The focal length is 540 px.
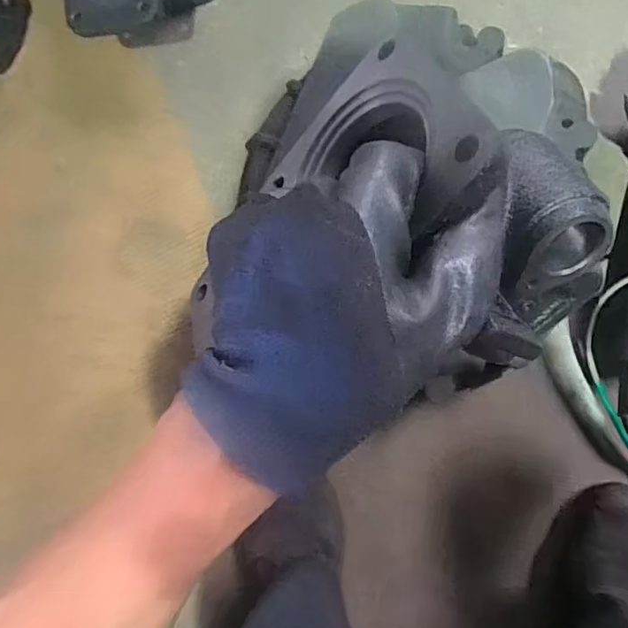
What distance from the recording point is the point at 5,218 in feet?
2.196

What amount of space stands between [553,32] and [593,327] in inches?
12.26

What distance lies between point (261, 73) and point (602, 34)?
14.45 inches

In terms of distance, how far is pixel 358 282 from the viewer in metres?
0.170

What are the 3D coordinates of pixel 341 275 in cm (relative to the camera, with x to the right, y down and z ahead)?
(1.0, -1.2, 17.1)

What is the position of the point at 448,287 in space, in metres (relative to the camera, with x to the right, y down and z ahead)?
(0.048, -0.010, 0.184)

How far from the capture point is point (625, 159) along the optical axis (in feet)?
1.683

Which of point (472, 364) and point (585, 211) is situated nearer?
point (585, 211)

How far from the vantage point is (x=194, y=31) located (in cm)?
63.5

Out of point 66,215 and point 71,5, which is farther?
point 66,215

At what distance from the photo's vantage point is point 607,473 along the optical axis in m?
0.520

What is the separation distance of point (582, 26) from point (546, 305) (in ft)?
1.367

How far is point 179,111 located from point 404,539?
1.774 feet

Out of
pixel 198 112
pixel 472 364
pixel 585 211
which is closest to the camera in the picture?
pixel 585 211

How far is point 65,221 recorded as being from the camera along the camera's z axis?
2.125 ft

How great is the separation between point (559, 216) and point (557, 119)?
30.4 cm

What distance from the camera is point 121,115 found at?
0.660 metres

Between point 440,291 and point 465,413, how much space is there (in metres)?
0.428

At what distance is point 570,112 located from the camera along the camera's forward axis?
18.32 inches

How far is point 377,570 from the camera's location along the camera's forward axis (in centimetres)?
59.0

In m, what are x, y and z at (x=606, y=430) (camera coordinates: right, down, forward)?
(0.294, 0.116, 0.516)

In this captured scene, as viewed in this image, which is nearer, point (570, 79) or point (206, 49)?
point (570, 79)

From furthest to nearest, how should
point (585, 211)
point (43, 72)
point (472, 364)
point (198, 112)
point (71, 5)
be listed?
point (43, 72) → point (198, 112) → point (71, 5) → point (472, 364) → point (585, 211)
